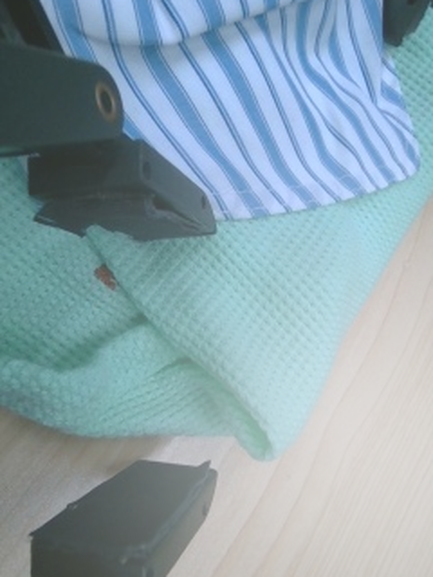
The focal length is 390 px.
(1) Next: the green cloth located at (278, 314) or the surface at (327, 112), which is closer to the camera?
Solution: The green cloth located at (278, 314).
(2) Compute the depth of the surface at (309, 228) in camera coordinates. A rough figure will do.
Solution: Approximately 4in.
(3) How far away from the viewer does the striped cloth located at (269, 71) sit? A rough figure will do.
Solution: Approximately 4in.
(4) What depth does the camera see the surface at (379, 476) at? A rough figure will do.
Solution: Approximately 6in.
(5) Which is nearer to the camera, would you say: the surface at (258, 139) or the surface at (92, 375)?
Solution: The surface at (92, 375).
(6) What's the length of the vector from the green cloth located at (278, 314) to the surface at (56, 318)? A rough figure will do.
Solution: Approximately 2in.
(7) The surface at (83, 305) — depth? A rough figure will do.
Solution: Approximately 3in.
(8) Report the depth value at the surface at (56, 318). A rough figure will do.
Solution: Approximately 3in.
